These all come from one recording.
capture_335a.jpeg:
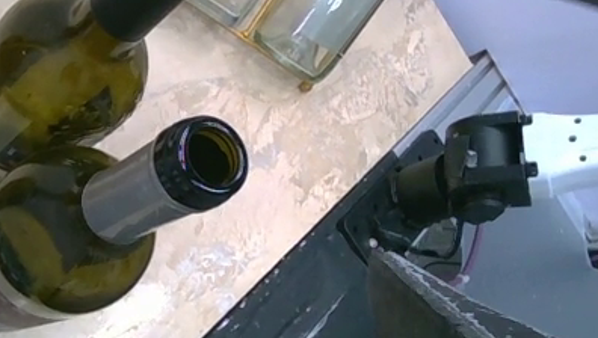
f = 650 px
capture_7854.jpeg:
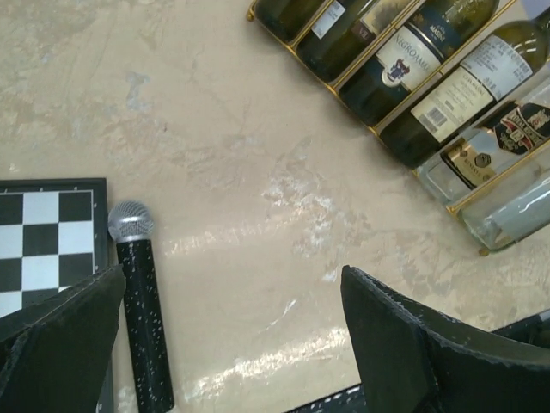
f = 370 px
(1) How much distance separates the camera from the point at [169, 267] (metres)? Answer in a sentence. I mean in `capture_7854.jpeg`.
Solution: Its depth is about 0.439 metres.
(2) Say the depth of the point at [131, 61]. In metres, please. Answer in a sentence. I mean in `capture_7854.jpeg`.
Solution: The camera is 0.483 metres from the point at [131, 61].
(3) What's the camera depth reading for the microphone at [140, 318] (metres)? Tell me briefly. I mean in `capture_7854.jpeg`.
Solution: Estimated at 0.385 metres.
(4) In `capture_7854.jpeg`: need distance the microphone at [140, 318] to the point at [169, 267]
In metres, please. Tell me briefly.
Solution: About 0.073 metres apart.
